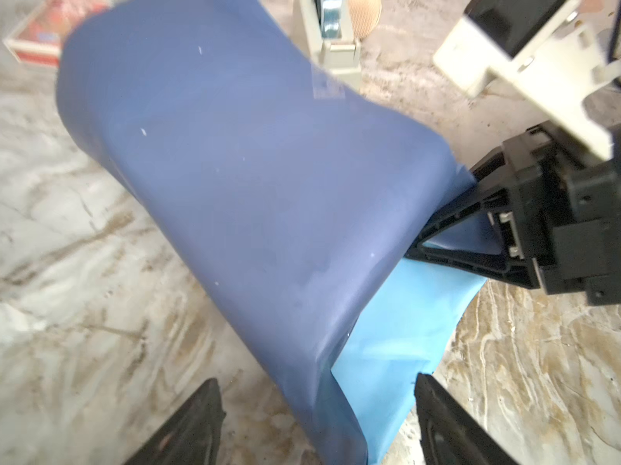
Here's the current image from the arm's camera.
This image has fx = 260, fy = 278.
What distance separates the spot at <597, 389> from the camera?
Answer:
Around 6.5 inches.
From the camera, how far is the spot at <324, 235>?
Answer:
4.4 inches.
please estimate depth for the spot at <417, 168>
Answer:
It's 5.0 inches away.
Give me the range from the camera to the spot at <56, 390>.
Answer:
Somewhere near 5.7 inches.
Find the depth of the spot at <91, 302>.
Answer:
6.6 inches or so.
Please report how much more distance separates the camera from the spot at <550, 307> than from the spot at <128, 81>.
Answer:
1.7 inches, approximately.
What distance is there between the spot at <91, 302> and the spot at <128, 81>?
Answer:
My estimate is 4.9 inches.
